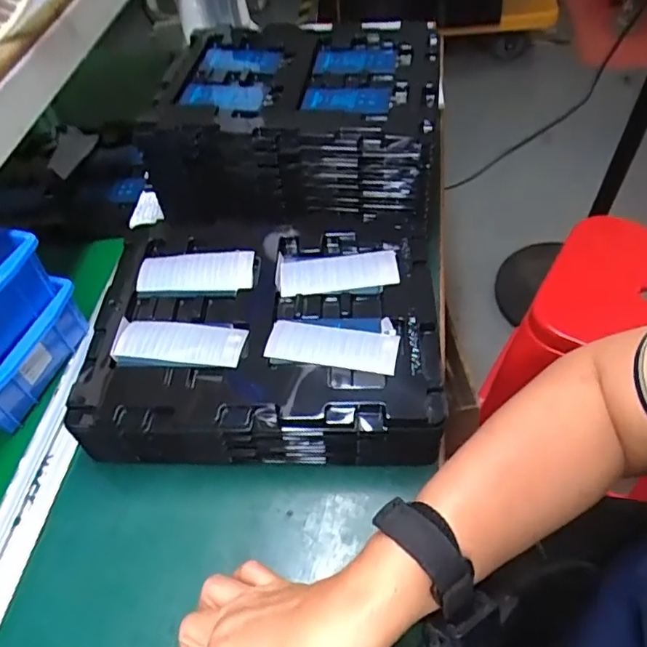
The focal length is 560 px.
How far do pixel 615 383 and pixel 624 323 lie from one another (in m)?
0.620

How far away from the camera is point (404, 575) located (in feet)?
0.954

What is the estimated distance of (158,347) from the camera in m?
0.440

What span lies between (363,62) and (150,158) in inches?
9.37

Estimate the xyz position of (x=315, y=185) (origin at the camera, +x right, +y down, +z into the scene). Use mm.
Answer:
(-7, -130, 533)

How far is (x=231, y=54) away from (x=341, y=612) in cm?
54.7

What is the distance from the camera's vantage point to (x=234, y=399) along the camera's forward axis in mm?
414

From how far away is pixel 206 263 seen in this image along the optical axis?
50.0cm

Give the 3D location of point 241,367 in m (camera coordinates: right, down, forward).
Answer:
(-0.062, 0.033, 0.428)

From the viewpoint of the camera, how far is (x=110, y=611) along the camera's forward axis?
14.91 inches

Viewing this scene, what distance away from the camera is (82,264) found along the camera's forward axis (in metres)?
0.614

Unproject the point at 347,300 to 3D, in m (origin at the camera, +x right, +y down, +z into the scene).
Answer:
(0.020, -0.019, 0.476)

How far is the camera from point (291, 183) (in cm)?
53.4

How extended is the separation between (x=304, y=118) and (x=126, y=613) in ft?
1.375

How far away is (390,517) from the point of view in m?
0.311

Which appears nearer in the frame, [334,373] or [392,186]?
[334,373]

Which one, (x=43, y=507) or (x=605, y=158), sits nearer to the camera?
(x=43, y=507)

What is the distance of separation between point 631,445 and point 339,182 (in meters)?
0.326

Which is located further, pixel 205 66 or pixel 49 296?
pixel 205 66

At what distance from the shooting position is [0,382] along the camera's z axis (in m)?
0.447

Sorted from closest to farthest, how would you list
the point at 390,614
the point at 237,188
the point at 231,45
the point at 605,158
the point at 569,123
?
the point at 390,614 < the point at 237,188 < the point at 231,45 < the point at 569,123 < the point at 605,158

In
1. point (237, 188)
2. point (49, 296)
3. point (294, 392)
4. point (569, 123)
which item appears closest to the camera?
point (294, 392)

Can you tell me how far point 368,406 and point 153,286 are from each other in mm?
216
